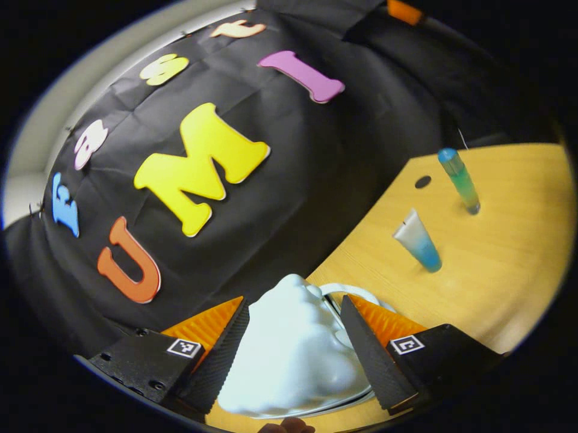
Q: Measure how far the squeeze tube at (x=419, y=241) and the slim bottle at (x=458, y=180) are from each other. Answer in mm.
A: They're about 127mm apart.
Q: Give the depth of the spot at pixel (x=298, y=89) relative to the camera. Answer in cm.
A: Depth: 41.9cm.
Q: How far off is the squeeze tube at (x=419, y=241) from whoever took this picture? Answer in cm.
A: It's 19.6cm away.
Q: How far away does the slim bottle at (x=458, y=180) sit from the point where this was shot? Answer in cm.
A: Roughly 19.0cm from the viewpoint.
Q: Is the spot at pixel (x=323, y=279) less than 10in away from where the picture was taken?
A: no
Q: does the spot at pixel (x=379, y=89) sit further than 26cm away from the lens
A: yes
